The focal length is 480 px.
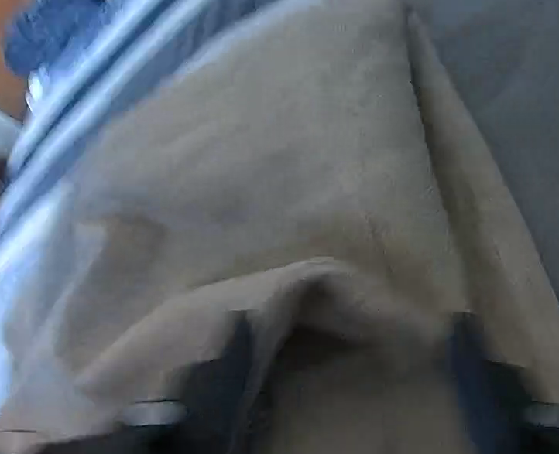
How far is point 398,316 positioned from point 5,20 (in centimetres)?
245.6

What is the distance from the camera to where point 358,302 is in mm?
136

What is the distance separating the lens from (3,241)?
76.3cm

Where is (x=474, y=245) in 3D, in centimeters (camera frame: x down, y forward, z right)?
(0.6, 14.3, 6.2)

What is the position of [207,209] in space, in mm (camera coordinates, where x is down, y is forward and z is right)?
(-8, 217, -33)

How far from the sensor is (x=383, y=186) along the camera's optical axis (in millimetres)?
162

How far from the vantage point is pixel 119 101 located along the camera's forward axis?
53.5 cm

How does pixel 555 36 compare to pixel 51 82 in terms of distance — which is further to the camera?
pixel 51 82

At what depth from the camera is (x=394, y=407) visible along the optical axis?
0.439ft

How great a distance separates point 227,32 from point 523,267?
0.342 m

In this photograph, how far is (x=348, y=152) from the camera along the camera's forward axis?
6.97 inches

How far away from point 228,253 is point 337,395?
0.077m

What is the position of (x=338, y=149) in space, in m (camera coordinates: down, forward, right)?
(-0.030, 0.180, 0.023)

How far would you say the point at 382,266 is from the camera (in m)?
0.148

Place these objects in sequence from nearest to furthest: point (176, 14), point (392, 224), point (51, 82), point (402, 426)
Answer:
point (402, 426) → point (392, 224) → point (176, 14) → point (51, 82)

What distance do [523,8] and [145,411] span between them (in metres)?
0.229

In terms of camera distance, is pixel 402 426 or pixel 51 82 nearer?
pixel 402 426

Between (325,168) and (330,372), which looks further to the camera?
(325,168)

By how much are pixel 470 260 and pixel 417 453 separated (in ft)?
0.205

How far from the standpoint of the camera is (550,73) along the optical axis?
172mm

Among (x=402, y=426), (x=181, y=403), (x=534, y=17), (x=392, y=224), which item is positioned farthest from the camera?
(x=534, y=17)

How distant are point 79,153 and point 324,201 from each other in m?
0.506

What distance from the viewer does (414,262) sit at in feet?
0.472
